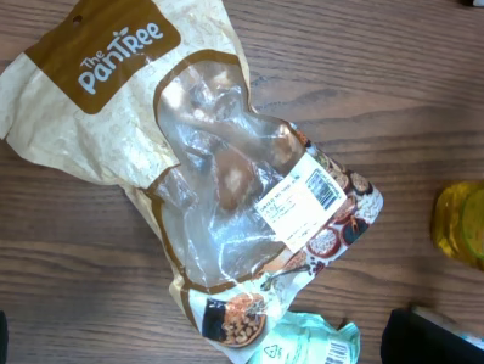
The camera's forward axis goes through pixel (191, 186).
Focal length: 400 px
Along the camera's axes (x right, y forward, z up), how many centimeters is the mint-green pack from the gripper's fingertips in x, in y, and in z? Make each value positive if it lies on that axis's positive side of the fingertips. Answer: (7.5, 16.4, -8.1)
